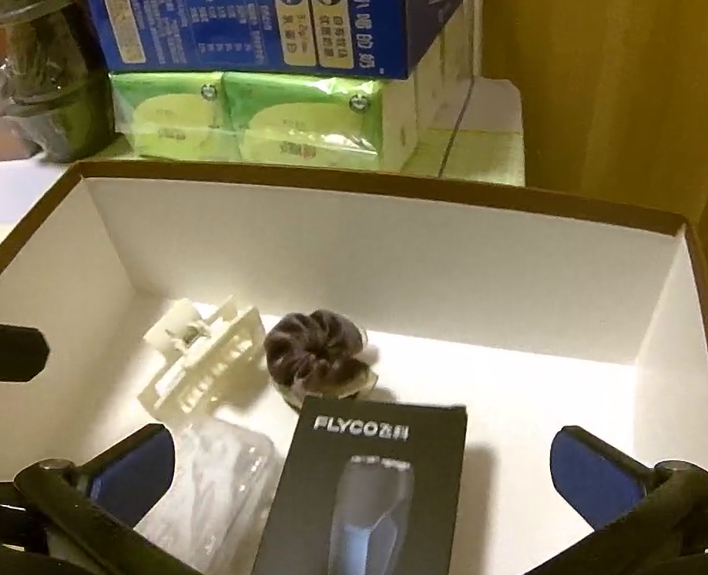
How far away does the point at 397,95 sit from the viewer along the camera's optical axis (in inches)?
15.39

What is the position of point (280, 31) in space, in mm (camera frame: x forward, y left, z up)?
(367, 51, 176)

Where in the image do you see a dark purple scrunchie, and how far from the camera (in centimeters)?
(315, 349), 29.5 centimeters

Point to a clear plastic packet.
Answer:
(226,483)

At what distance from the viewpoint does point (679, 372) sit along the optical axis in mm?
213

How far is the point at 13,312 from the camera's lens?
26.8cm

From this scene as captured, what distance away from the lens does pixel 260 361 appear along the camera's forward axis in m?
0.33

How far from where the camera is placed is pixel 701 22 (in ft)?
1.49

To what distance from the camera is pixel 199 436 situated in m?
0.27

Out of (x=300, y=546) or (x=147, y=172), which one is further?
(x=147, y=172)

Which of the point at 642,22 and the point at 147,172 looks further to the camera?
the point at 642,22

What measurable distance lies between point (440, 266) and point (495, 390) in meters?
0.08

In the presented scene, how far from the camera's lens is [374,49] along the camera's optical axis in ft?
1.16

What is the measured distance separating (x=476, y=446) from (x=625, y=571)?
22.7cm

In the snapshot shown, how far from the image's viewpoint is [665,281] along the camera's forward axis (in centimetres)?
24.8

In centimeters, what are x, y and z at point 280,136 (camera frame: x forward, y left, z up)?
(41.6, 5.5, 11.2)

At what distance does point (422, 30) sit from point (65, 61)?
1.040 ft

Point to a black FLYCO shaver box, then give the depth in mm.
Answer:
[373, 491], 224 mm

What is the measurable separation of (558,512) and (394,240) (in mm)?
155

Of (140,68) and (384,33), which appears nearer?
(384,33)
